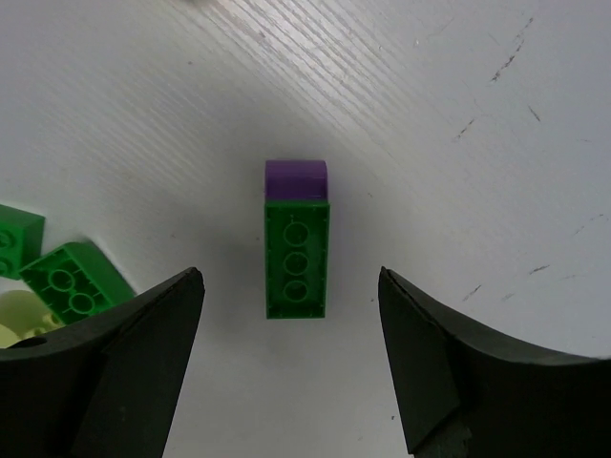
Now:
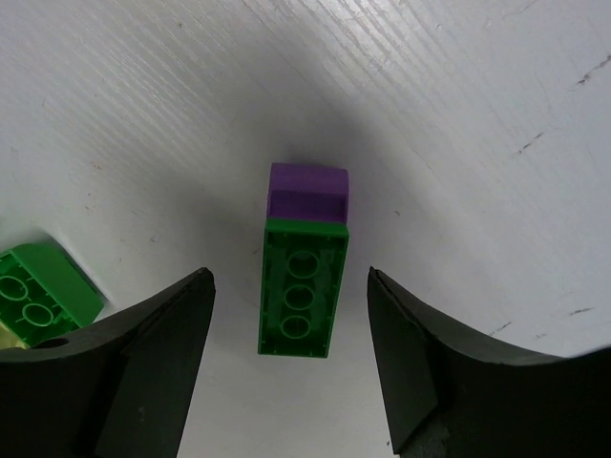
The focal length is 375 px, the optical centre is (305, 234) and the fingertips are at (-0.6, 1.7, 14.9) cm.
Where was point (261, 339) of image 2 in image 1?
[268, 304]
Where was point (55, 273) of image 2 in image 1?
[96, 266]
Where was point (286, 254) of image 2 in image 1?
[282, 226]
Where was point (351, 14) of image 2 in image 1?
[315, 44]
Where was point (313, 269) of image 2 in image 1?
[305, 237]
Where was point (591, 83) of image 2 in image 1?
[502, 79]
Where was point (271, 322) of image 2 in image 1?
[275, 289]
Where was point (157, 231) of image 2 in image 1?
[177, 227]
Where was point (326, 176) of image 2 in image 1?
[309, 166]
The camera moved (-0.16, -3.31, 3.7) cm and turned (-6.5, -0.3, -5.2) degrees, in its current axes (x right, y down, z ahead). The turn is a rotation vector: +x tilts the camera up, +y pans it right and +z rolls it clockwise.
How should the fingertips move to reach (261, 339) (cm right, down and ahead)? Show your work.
In image 1: (268, 304)
Lens distortion: small
Without the rotation = (268, 304) rotated by (6.5, 0.3, 5.2) degrees = (266, 257)
Parallax in y = 257 - 339 = -82 px
Pixels from centre = 257 - 234 = 23 px
Depth = (focal length × move down - pixels from centre × move ahead) / parallax = (375 × (-3.31) - 23 × 3.7) / (-82) = (-1241.25 - 85.1) / (-82) = -1326.35 / (-82) = 16.2 cm
Right of the camera = (x - centre x) × depth / focal length = (261 - 305) × 16.2 / 375 = -1.9 cm
Down from the camera = (y - centre y) × depth / focal length = (339 - 234) × 16.2 / 375 = 4.5 cm
From the fingertips = (right, down, depth) - fingertips = (-1.9, 4.5, 16.2) - (-0.6, 1.7, 14.9) = (-1.3, 2.8, 1.3) cm
Would the fingertips close on that exact spot? no
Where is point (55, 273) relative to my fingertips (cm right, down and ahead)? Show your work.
In image 1: (96, 266)
Lens distortion: small
Without the rotation = (96, 266) rotated by (6.5, 0.3, 5.2) degrees = (99, 204)
Parallax in y = 204 - 273 = -69 px
Pixels from centre = 204 - 234 = -30 px
Depth = (focal length × move down - pixels from centre × move ahead) / parallax = (375 × (-3.31) - (-30) × 3.7) / (-69) = (-1241.25 - (-111)) / (-69) = -1130.25 / (-69) = 16.4 cm
Right of the camera ≈ -11.1 cm
Down from the camera ≈ 1.7 cm
From the fingertips = (right, down, depth) - fingertips = (-11.1, 1.7, 16.4) - (-0.6, 1.7, 14.9) = (-10.5, 0.0, 1.5) cm
Would the fingertips close on that exact spot? no
